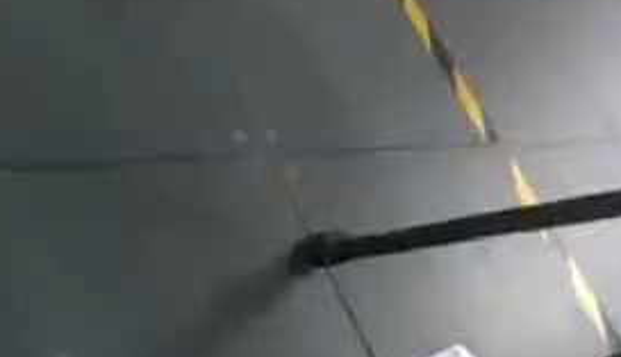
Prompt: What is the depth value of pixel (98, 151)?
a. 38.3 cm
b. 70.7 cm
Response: b.

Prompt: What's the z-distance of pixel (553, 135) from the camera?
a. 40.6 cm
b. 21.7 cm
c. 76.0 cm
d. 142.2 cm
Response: d.

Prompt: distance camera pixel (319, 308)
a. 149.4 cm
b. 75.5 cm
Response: b.

